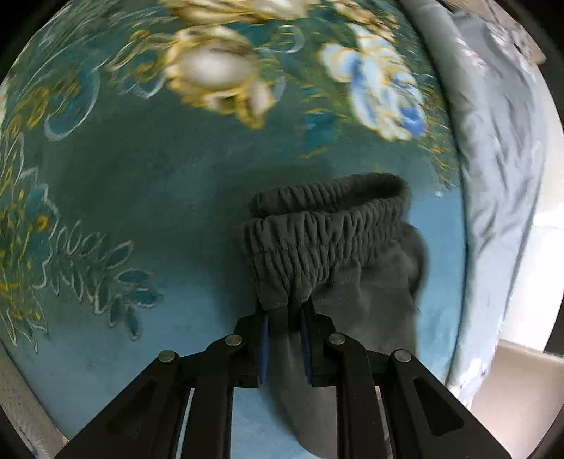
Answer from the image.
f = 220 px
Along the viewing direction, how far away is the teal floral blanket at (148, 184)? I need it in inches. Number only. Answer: 5.3
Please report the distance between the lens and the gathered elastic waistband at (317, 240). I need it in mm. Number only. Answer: 113
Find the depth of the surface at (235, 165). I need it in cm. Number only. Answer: 16.3
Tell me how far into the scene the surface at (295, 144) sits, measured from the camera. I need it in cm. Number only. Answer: 18.4
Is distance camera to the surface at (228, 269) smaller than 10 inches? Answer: Yep.
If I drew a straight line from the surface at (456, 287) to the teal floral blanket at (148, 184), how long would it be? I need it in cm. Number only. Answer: 49.0
